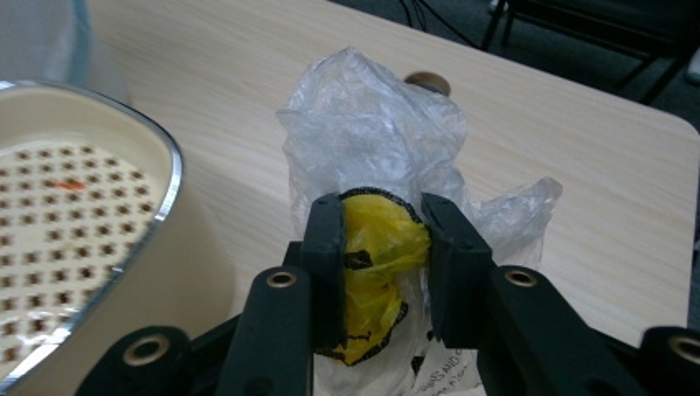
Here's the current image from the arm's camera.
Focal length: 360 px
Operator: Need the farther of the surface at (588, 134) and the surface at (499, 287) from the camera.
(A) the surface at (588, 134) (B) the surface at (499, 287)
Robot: A
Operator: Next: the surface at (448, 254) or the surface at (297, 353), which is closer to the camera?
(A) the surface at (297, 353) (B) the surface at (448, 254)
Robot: A
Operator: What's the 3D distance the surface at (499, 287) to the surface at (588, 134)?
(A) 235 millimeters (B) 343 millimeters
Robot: B
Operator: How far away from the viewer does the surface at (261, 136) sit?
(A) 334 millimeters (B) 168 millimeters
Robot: A
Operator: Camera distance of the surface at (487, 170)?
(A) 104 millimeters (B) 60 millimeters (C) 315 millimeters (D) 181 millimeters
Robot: C
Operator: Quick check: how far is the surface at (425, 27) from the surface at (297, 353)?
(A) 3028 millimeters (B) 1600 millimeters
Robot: B
